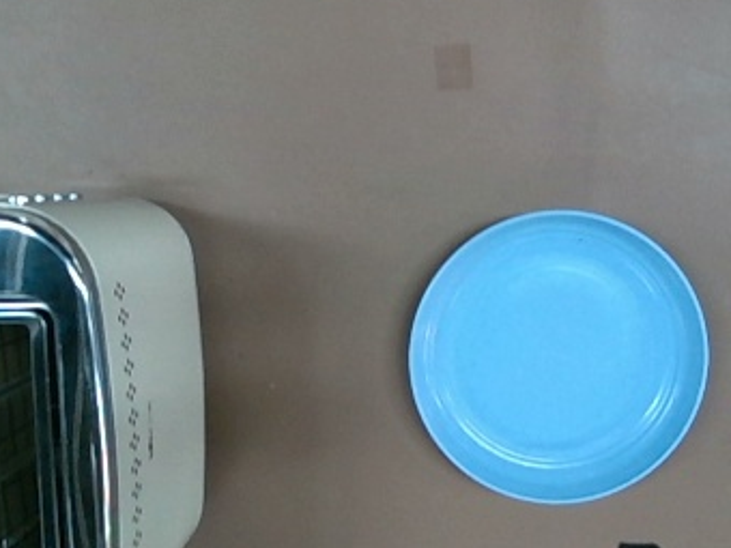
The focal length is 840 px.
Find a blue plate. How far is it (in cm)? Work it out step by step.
Location: (557, 355)
Opposite edges: (409, 356), (708, 356)
Span in the image = 708 - 409 = 299 px
Real span ~ 19.8 cm
Depth = focal length * real span / span in the image = 840 * 19.8 / 299 = 55.6 cm
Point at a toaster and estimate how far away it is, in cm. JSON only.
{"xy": [41, 306], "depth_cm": 38.8}
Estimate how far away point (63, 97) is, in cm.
55.9
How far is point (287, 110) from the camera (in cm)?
55.9
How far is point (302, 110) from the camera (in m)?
0.559
